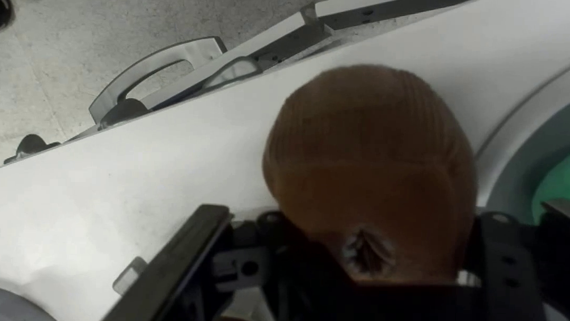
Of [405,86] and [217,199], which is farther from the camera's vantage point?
[217,199]

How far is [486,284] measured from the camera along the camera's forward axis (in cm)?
8.6

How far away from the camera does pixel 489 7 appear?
15.1cm

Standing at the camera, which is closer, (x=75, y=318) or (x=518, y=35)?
(x=518, y=35)

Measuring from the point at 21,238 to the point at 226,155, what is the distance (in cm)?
13.5

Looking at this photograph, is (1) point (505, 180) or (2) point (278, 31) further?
(2) point (278, 31)

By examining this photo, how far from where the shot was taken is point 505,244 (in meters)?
0.103

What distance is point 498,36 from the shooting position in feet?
0.498

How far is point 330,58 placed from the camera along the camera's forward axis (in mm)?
172

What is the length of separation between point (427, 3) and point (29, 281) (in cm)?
29.8

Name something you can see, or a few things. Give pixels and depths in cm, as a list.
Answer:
- sink [496, 177]: 15.8 cm

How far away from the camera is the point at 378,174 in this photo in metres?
0.108

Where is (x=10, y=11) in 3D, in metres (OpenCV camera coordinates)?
(-0.473, -0.257, 0.669)

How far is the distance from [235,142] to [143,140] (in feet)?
0.154

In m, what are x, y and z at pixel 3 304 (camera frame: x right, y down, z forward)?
(-0.159, 0.081, 0.221)

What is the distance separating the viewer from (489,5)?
0.151 m

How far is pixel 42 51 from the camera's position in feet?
2.242
